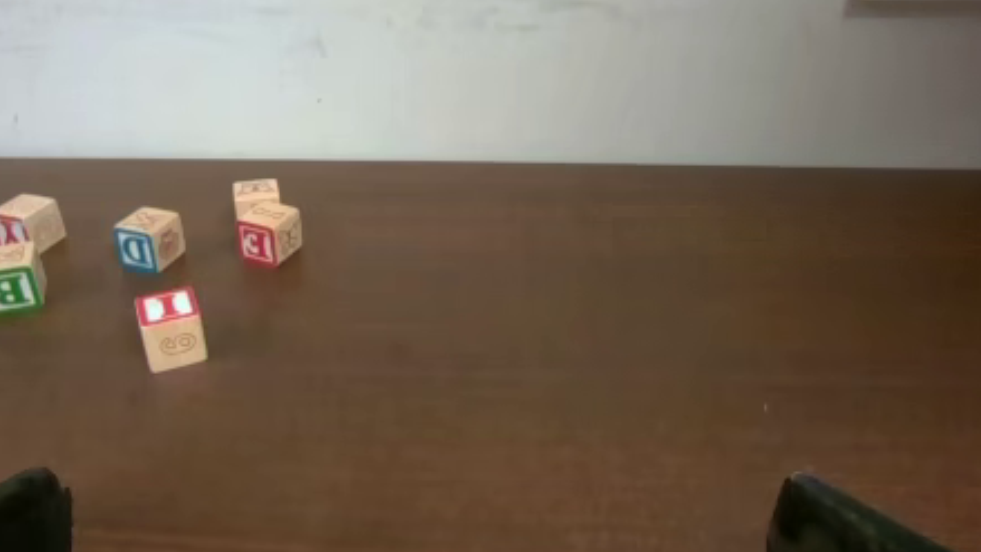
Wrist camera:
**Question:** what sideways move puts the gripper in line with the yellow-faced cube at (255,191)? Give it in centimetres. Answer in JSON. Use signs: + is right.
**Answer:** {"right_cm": -11.4}

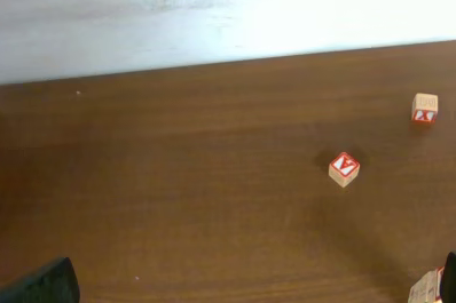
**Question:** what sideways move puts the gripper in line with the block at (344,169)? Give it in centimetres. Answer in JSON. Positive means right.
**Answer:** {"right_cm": 11.0}

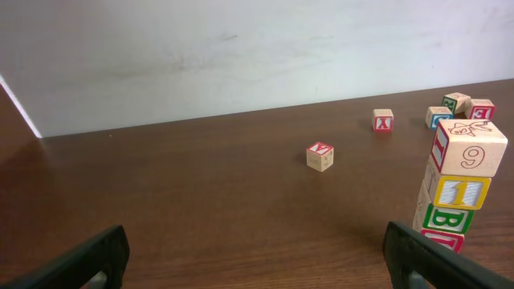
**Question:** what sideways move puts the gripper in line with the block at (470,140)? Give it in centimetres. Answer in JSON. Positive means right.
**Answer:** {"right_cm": 13.4}

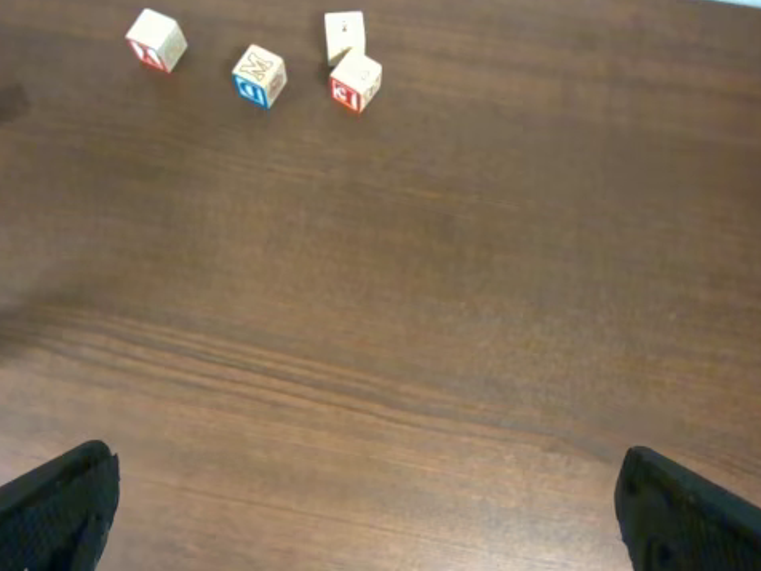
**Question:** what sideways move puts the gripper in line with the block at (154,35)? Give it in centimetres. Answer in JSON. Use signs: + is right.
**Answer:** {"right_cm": -17.1}

